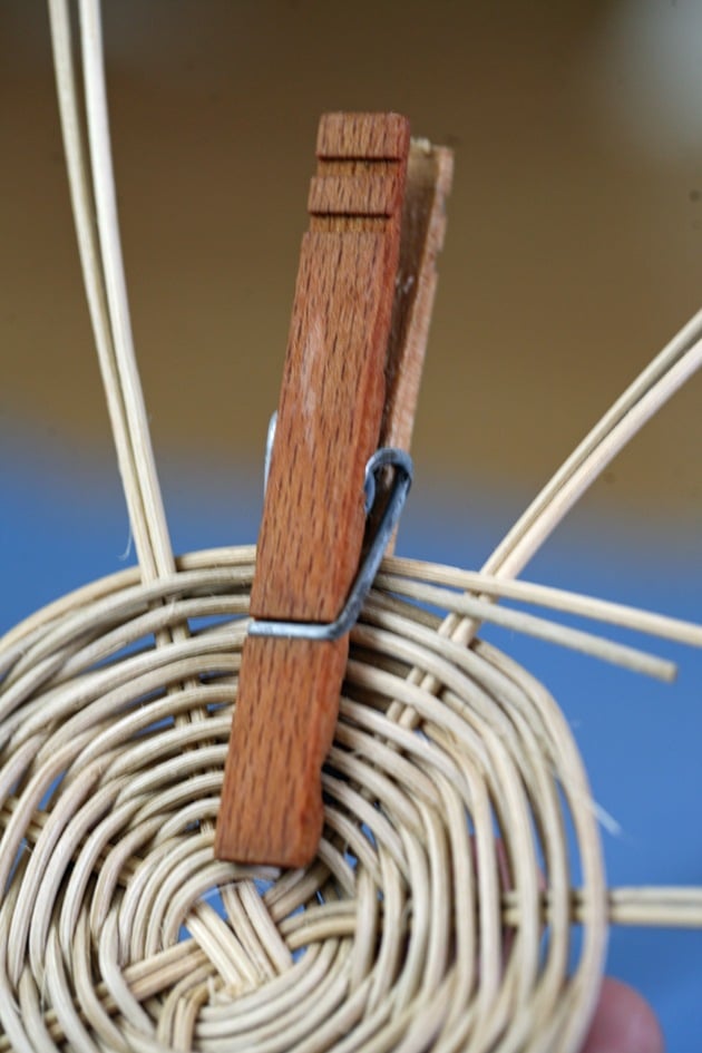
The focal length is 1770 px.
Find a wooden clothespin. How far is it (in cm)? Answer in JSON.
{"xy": [332, 465], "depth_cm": 16.7}
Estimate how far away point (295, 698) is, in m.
0.166
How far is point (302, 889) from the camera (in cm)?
17.4
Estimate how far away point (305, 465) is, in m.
0.167
